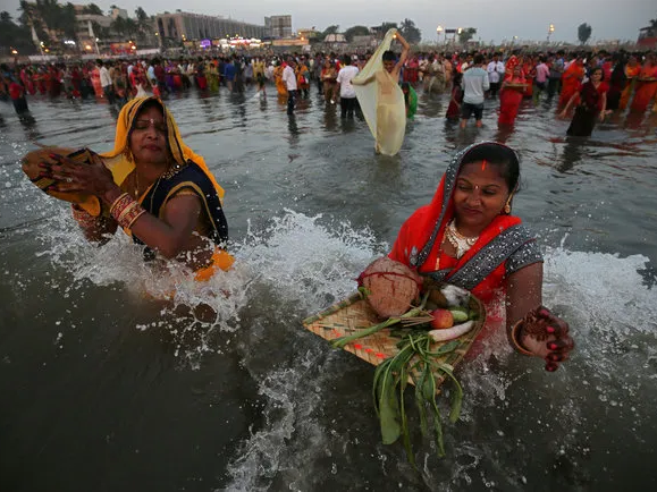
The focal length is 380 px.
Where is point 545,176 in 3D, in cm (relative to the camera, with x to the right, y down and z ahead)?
(379, -122, 657)

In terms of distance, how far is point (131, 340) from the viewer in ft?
9.67

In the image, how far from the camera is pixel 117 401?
2455 mm

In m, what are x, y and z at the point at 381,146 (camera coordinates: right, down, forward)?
(1.11, -2.07, 7.83)

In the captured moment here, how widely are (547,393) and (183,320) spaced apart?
2.68m

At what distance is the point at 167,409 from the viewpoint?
2.40 m

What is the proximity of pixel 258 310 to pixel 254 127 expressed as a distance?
911 centimetres

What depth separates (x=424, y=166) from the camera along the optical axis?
7260 mm

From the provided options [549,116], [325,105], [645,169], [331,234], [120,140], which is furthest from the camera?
[325,105]

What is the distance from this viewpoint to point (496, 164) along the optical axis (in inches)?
75.8

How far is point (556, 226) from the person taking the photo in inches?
190

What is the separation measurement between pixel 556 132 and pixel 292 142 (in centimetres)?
688

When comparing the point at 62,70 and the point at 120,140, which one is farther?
the point at 62,70

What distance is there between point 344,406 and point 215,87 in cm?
2402

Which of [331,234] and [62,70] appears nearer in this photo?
[331,234]

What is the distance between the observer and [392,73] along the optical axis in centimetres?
721

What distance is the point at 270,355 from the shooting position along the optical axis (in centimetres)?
280

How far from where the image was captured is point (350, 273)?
3884 mm

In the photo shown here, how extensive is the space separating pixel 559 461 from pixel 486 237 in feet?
4.24

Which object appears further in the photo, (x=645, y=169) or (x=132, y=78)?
(x=132, y=78)

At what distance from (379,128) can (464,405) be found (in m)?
6.20

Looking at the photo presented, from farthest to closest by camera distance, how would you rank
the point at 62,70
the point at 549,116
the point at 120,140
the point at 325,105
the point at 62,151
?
the point at 62,70, the point at 325,105, the point at 549,116, the point at 120,140, the point at 62,151

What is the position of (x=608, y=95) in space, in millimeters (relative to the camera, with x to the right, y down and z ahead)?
(9193, -4934, 12350)
